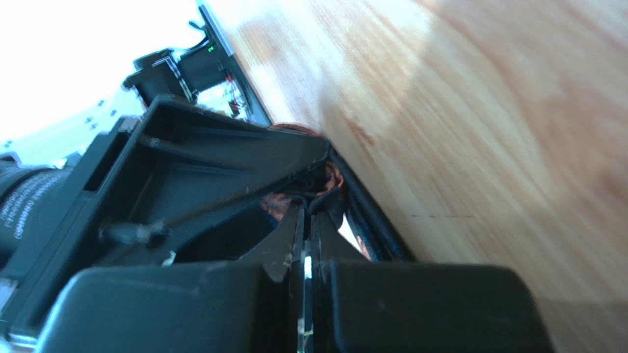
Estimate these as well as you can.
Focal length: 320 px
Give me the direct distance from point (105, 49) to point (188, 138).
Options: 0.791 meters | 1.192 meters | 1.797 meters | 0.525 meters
0.791 meters
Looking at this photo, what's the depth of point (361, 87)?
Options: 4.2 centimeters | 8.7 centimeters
8.7 centimeters
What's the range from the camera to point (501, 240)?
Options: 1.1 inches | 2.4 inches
2.4 inches
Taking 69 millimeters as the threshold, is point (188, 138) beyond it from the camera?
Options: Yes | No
Yes
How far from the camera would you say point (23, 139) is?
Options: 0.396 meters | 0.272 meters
0.396 meters
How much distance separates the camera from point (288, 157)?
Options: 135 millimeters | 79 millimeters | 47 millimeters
135 millimeters
